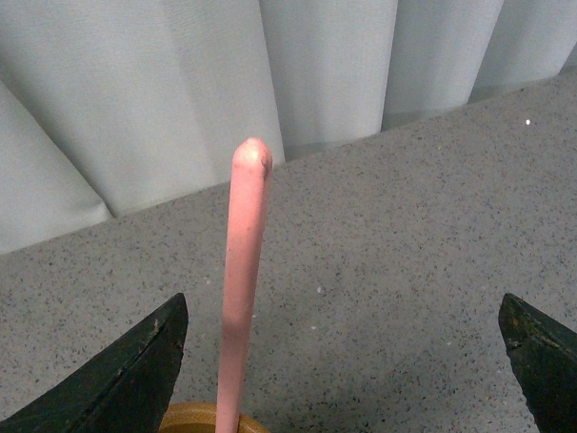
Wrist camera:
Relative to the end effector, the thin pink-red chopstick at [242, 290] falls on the left.
